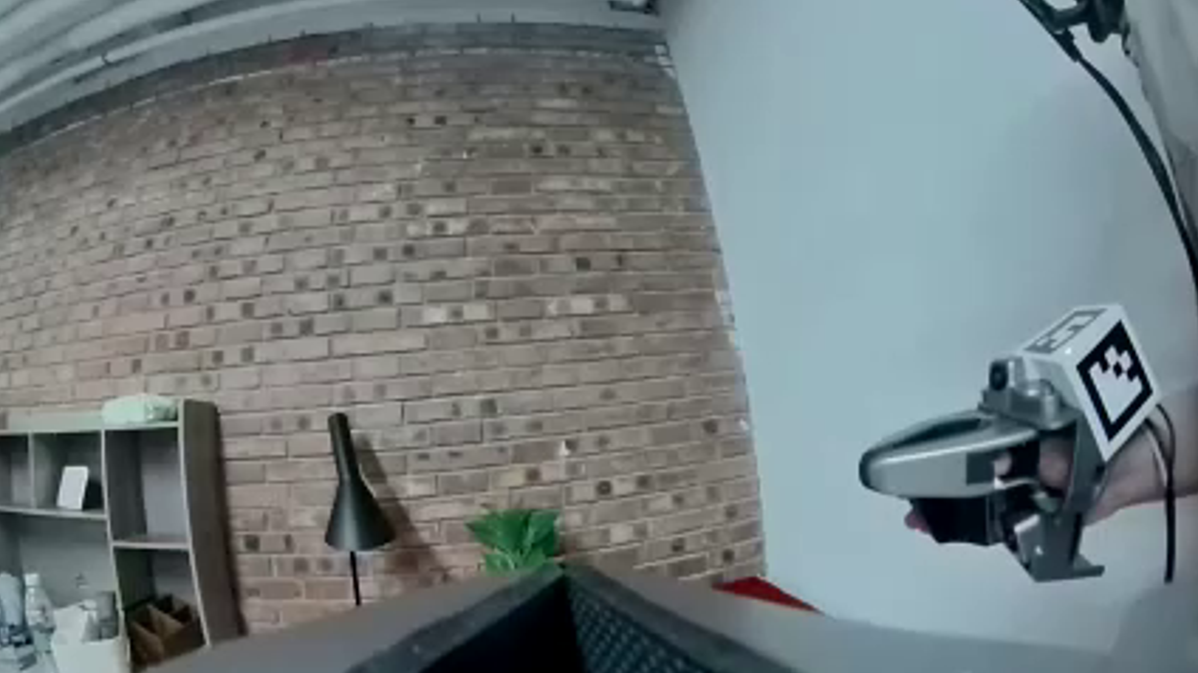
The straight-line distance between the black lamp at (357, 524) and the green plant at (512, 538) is 12.6 inches.
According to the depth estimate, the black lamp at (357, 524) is 29.1 inches from the camera.
